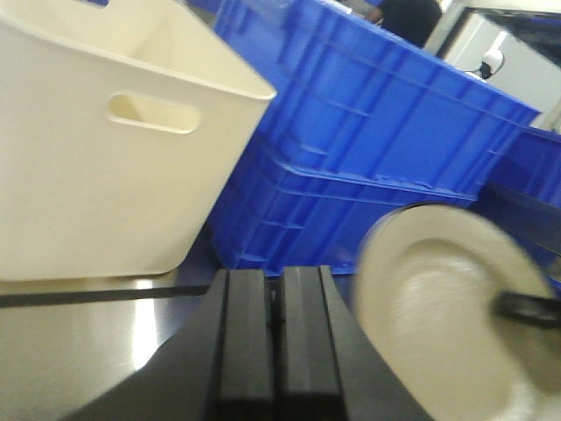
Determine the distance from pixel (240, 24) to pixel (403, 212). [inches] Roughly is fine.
13 inches

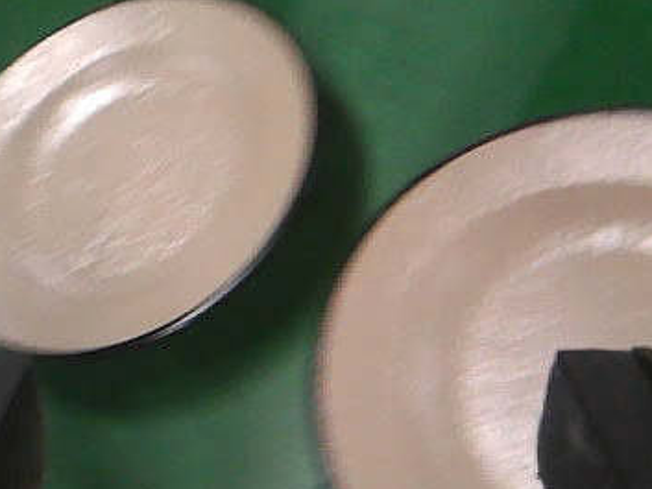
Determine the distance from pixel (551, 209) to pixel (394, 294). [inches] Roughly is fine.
3 inches

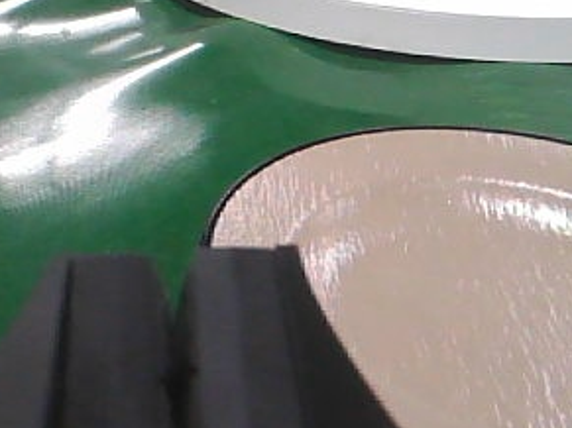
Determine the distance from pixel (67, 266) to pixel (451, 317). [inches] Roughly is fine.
10 inches

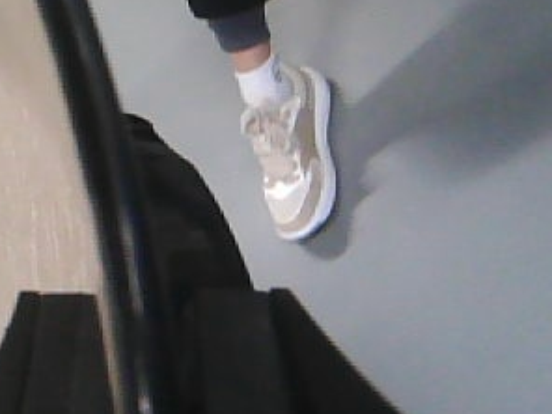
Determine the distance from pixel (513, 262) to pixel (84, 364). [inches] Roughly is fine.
44 inches

